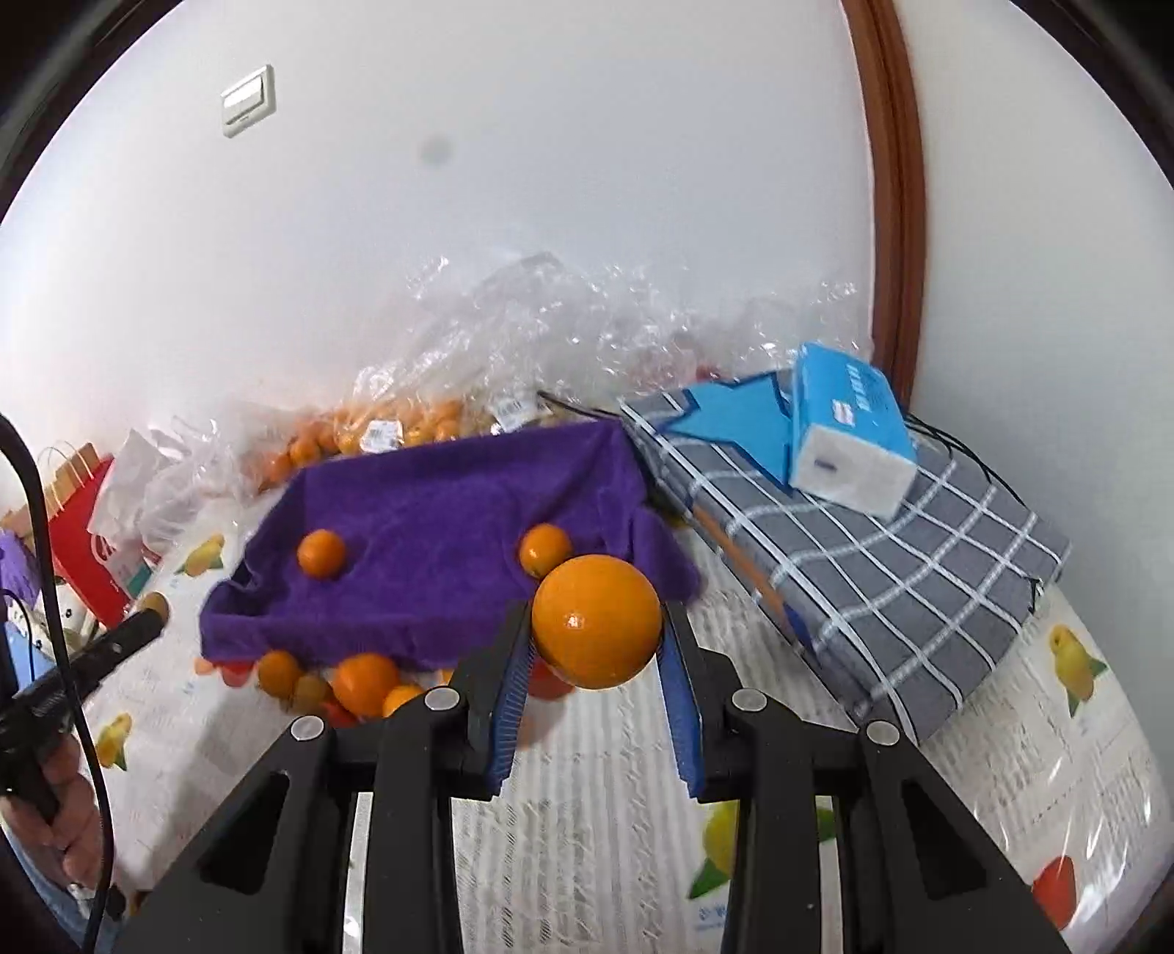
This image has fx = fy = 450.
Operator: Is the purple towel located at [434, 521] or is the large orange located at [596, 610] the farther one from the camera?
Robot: The purple towel
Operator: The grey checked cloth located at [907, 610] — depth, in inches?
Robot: 8.2 in
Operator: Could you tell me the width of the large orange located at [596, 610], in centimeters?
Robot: 3.1 cm
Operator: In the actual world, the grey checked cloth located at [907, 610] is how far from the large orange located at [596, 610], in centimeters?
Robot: 21.2 cm
